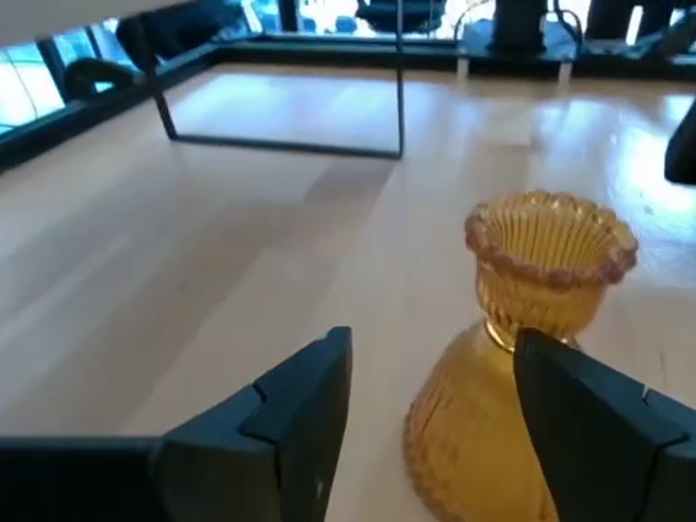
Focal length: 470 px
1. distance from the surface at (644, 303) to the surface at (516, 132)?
Around 0.209 m.
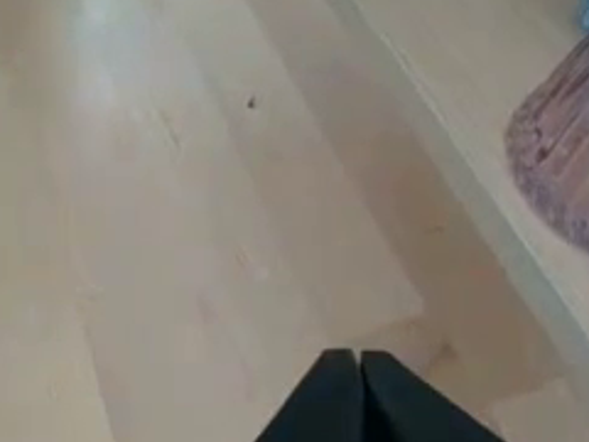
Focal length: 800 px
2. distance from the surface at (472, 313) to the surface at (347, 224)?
Around 0.069 m.
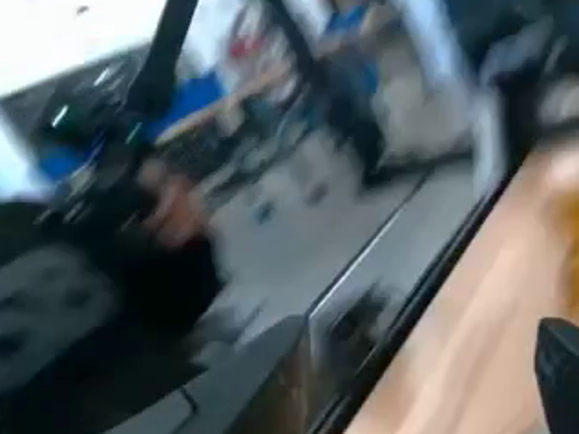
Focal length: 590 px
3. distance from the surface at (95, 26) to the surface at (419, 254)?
Around 3.150 m.
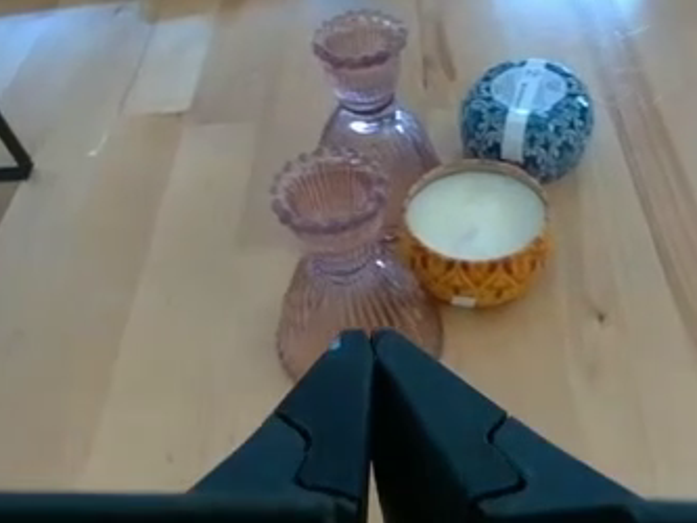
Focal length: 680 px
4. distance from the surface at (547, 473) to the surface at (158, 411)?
Around 0.239 m.
